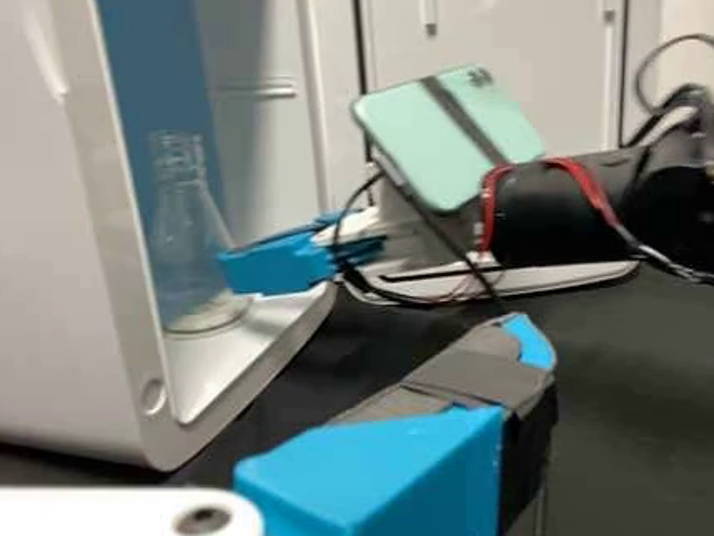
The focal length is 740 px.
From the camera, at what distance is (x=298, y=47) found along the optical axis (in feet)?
1.793

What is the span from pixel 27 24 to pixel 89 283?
4.69 inches

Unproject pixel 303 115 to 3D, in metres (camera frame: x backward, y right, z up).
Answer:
(-0.563, -0.040, 0.115)

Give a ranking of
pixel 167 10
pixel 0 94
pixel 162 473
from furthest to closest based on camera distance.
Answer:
pixel 167 10 → pixel 162 473 → pixel 0 94

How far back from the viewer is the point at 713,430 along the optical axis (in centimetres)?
42.7

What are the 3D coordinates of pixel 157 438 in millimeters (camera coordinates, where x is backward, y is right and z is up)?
(-410, -106, -91)

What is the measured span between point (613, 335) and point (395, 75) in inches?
10.10

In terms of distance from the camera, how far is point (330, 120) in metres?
0.571

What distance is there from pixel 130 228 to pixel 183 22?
234 millimetres

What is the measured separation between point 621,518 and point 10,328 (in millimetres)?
325

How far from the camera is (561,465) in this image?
0.410 meters

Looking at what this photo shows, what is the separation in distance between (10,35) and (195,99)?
23.6 centimetres

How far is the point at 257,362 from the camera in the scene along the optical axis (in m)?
0.503

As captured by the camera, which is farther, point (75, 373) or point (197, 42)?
point (197, 42)

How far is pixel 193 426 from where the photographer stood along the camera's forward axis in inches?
17.22

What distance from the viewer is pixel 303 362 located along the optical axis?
54.7cm

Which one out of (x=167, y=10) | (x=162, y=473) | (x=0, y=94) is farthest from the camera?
(x=167, y=10)

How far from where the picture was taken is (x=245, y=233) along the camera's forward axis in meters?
0.616

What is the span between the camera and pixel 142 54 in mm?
518

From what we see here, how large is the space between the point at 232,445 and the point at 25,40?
247 mm

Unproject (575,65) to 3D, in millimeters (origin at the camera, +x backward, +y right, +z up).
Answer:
(-572, 170, 158)

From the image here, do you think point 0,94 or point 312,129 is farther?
point 312,129
